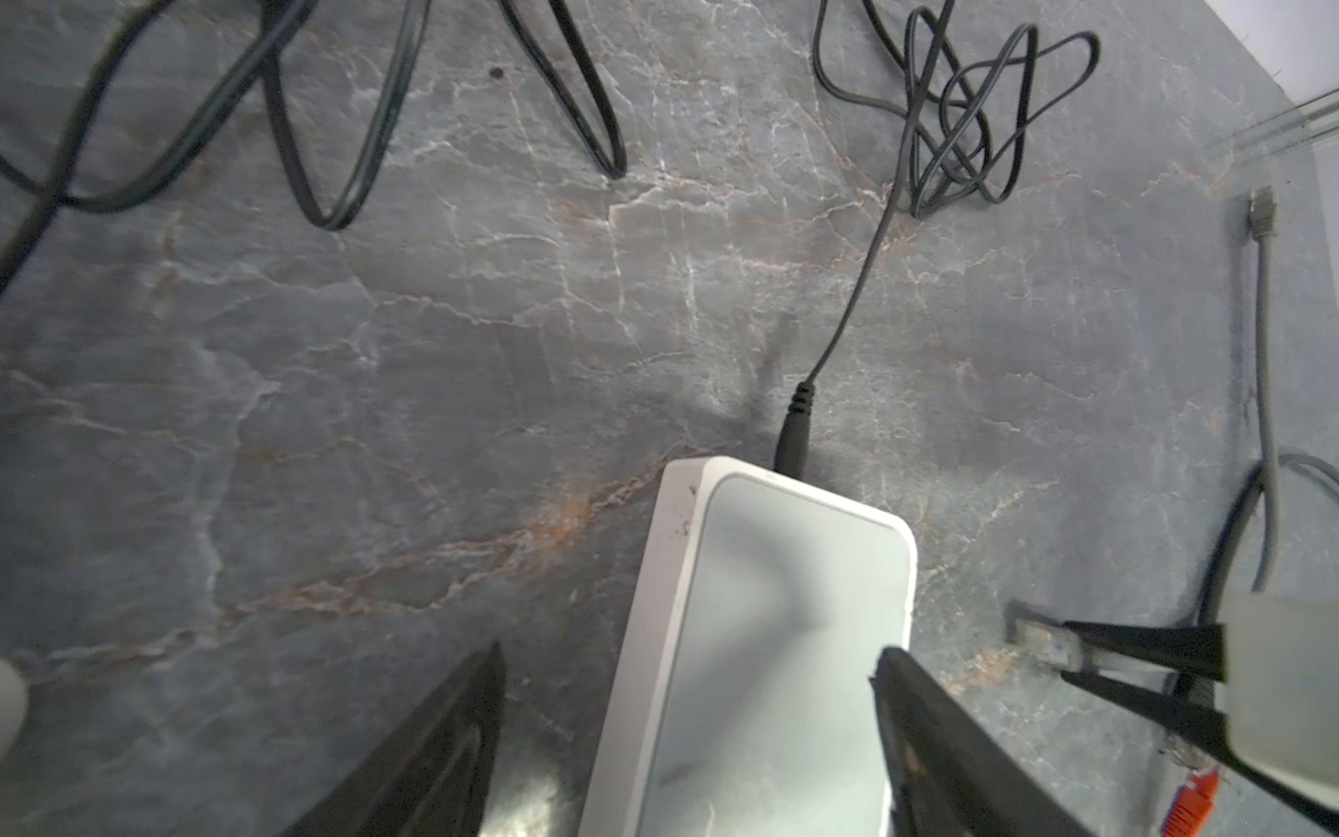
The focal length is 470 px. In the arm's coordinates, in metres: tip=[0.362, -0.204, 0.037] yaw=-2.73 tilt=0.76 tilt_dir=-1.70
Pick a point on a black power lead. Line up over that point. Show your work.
Black power lead: pixel (794, 428)
Where the gripper would land: (668, 680)
Offset right in the image ≈ 0.039 m
Offset up in the image ≈ 0.052 m
Image right, in the arm's axes = (cos(yaw), sin(yaw)) = (cos(-2.73), sin(-2.73)) = (-0.916, -0.400)
Image up, in the arm's axes = (-sin(yaw), cos(yaw)) = (0.400, -0.916)
Move = offset right × image right + offset up × image up = 0.039 × (-0.916, -0.400) + 0.052 × (0.400, -0.916) = (-0.015, -0.063) m
Target = tip + move = (0.362, -0.204) + (-0.015, -0.063) = (0.347, -0.267) m
Distance to move = √((-0.015)² + (-0.063)²) = 0.065 m
Lined up already (within 0.02 m)? 0.065 ≥ 0.02, so no
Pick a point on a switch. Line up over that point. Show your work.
Switch: pixel (767, 625)
Where the gripper would land: (668, 680)
Offset right in the image ≈ 0.024 m
Offset up in the image ≈ 0.008 m
Image right, in the arm's axes = (cos(yaw), sin(yaw)) = (cos(-2.73), sin(-2.73)) = (-0.916, -0.400)
Image up, in the arm's axes = (-sin(yaw), cos(yaw)) = (0.400, -0.916)
Move = offset right × image right + offset up × image up = 0.024 × (-0.916, -0.400) + 0.008 × (0.400, -0.916) = (-0.019, -0.017) m
Target = tip + move = (0.362, -0.204) + (-0.019, -0.017) = (0.343, -0.221) m
Distance to move = √((-0.019)² + (-0.017)²) = 0.025 m
Lined up already (within 0.02 m)? 0.025 ≥ 0.02, so no
